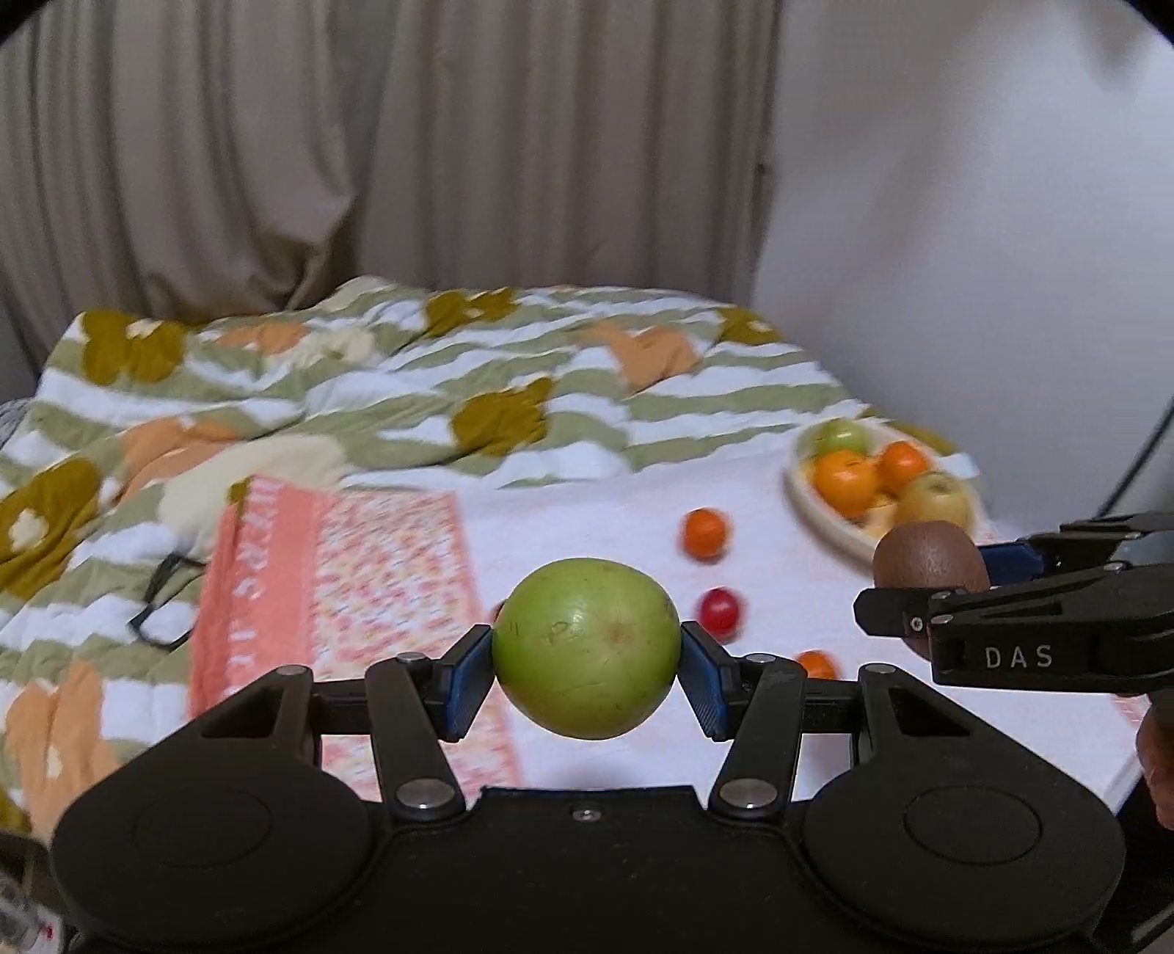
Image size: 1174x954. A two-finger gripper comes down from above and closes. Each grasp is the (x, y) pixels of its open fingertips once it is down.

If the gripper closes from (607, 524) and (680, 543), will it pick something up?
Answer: No

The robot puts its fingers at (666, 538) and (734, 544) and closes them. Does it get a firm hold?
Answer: Yes

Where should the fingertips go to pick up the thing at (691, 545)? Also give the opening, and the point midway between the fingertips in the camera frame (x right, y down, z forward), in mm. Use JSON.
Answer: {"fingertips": [[666, 533], [737, 555]], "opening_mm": 55, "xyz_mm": [83, 23, 390]}

